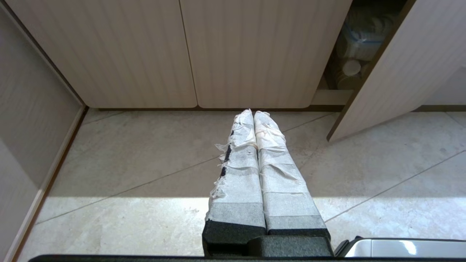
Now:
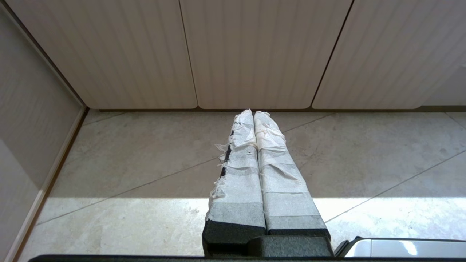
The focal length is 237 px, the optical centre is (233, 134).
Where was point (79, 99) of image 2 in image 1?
[79, 99]
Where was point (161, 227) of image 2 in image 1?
[160, 227]
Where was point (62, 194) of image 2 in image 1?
[62, 193]
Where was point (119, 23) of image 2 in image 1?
[119, 21]
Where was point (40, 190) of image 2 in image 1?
[40, 190]
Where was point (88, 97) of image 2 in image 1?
[88, 96]
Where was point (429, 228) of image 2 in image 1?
[429, 227]
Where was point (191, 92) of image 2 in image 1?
[191, 92]
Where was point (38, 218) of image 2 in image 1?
[38, 217]
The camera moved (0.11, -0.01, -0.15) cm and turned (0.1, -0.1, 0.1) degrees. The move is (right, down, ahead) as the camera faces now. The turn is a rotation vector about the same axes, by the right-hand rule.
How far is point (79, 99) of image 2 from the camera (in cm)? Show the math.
Match in image 1: (79, 99)
Lens distortion: small
With the camera's turn undone = (79, 99) rotated by (-0.1, 0.1, -0.1) degrees = (80, 100)
Disparity in x = 80 − 79 = 1 px, too small to triangulate
Depth by eye ≈ 93.0 cm
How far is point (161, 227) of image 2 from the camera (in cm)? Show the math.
Match in image 1: (160, 227)
Lens distortion: small
With the camera's turn undone = (160, 227) rotated by (-0.1, 0.1, -0.1) degrees = (161, 228)
Disparity in y = 228 − 227 = 1 px, too small to triangulate
Depth by eye ≈ 71.3 cm
